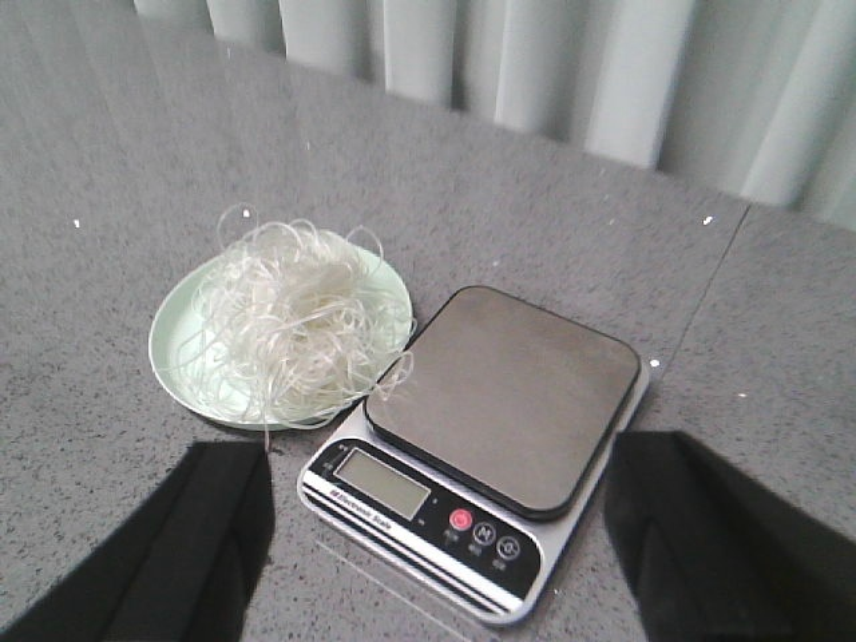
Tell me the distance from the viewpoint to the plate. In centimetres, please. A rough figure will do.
49 centimeters.
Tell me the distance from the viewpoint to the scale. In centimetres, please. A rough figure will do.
37 centimeters.
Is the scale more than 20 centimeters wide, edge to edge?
No.
